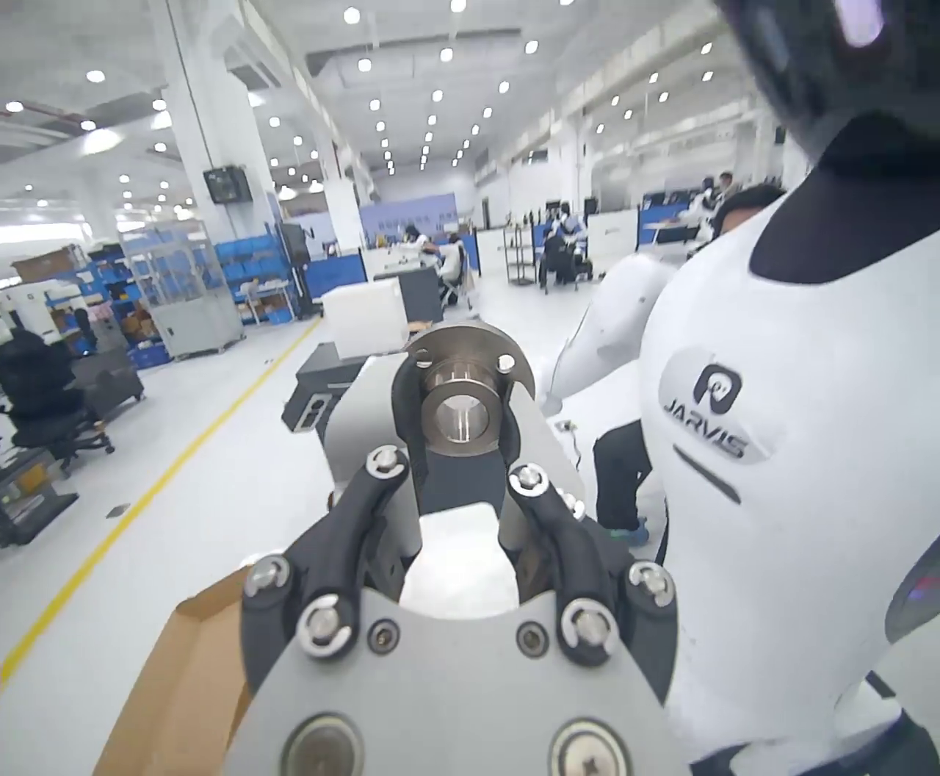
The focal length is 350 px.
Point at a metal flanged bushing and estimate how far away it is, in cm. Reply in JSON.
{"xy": [468, 364], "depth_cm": 13.2}
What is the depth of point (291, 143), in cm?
656.1
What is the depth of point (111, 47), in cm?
421.7
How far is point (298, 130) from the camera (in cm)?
649.9
